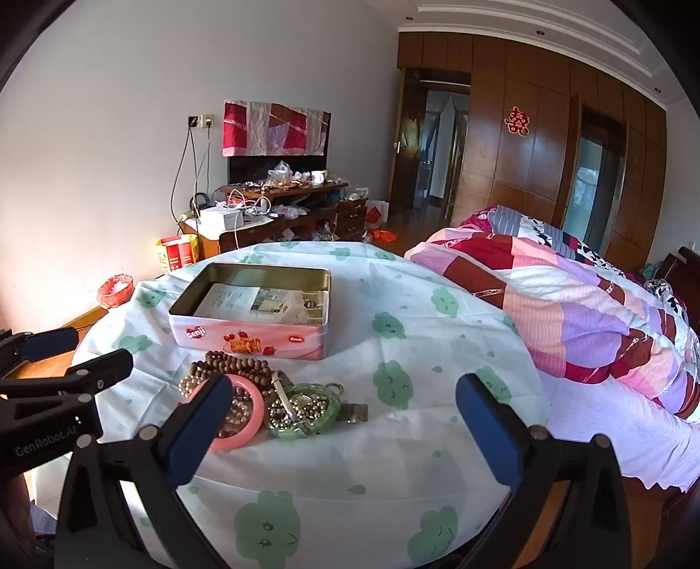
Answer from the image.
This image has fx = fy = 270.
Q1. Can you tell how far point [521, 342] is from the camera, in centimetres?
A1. Around 33.4 cm

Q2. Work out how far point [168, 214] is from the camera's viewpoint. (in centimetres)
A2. Around 129.4 cm

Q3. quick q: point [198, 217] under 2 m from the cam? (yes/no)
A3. Yes

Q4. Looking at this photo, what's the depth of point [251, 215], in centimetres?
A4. Around 138.2 cm

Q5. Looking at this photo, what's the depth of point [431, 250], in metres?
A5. Around 0.748 m

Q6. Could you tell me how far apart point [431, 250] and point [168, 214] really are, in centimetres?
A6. Around 144.2 cm

